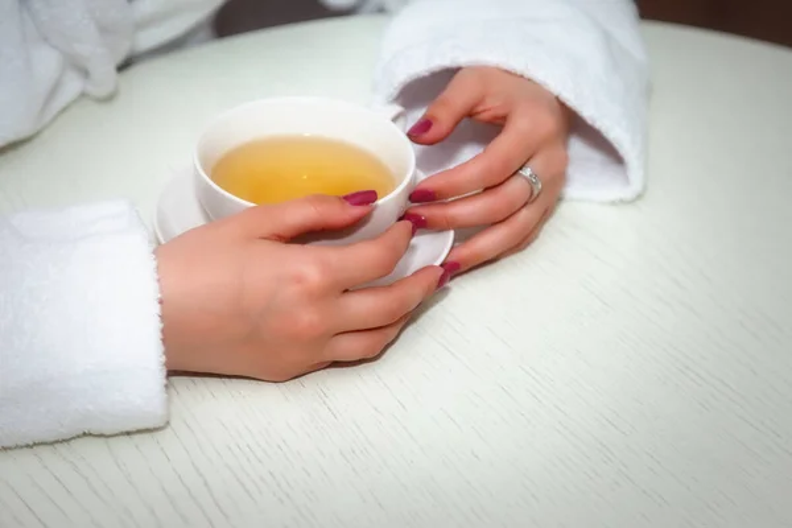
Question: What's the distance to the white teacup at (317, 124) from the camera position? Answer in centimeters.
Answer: 64 centimeters

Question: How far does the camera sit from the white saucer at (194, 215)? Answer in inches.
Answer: 24 inches

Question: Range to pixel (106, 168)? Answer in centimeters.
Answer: 67 centimeters

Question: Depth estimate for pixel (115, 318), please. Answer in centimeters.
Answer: 54 centimeters

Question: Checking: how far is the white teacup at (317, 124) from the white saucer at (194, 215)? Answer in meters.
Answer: 0.08 meters

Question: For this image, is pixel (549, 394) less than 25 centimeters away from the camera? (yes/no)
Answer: no

